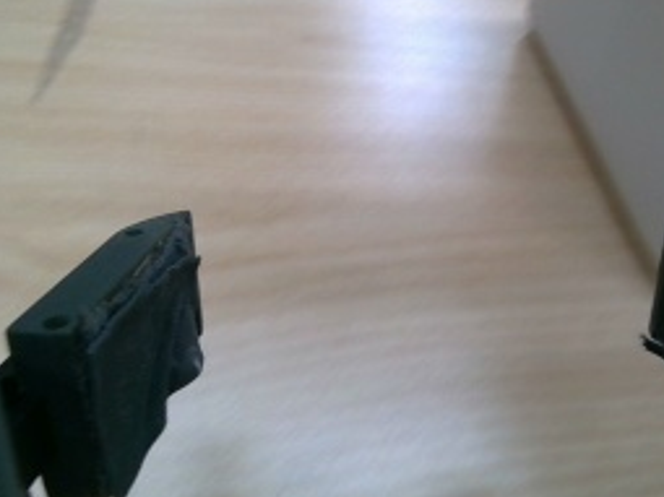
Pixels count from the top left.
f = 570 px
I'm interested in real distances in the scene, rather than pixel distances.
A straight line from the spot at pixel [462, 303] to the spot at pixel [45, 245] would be 11.7 centimeters long.
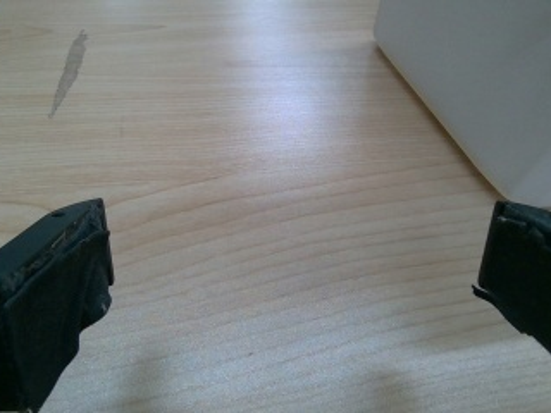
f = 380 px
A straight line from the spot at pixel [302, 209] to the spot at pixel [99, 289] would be 9.1 centimeters long.
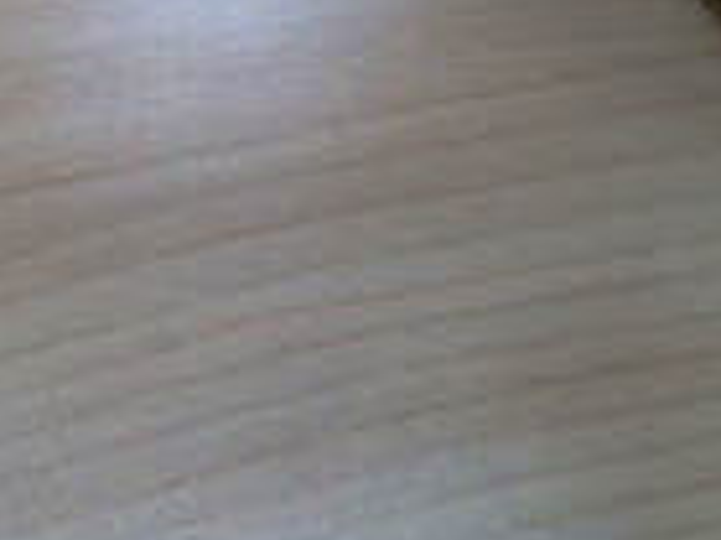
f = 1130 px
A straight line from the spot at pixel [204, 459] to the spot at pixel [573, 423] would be 4.4 centimeters long.
